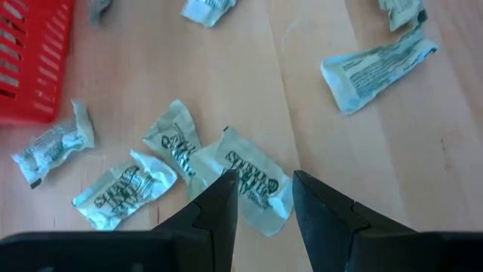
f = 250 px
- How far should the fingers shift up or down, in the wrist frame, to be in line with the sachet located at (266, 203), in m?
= 0.017 down
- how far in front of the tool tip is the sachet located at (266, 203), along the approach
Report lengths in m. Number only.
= 0.008
